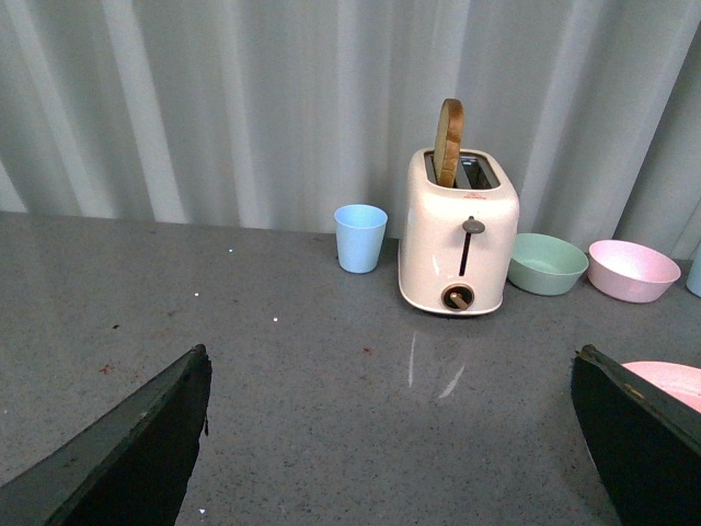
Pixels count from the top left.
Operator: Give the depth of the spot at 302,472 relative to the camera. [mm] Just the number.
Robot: 377
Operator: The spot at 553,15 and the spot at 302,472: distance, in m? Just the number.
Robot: 0.617
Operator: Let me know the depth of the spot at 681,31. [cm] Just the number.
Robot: 53.4
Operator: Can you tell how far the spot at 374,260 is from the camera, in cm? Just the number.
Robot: 65.0
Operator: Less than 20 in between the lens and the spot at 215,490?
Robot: Yes.
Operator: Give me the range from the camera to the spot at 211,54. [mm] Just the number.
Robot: 637
